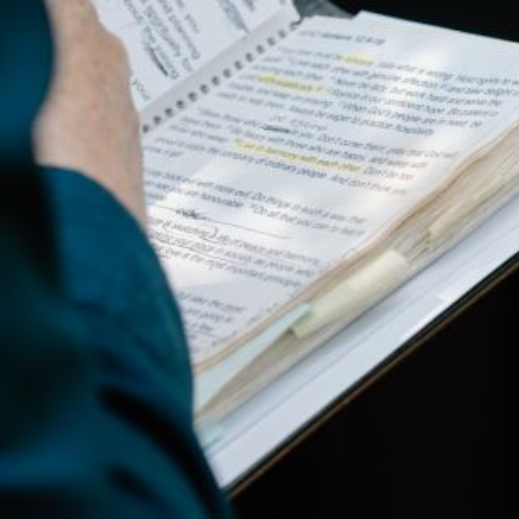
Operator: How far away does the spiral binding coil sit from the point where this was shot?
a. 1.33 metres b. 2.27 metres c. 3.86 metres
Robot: a
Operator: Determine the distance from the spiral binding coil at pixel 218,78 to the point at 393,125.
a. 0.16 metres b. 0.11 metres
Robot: b
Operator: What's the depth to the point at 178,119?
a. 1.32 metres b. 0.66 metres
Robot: a
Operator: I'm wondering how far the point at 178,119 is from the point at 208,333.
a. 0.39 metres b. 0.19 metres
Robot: b
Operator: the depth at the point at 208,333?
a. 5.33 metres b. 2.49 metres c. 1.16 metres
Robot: c
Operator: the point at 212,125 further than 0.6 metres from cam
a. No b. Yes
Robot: b
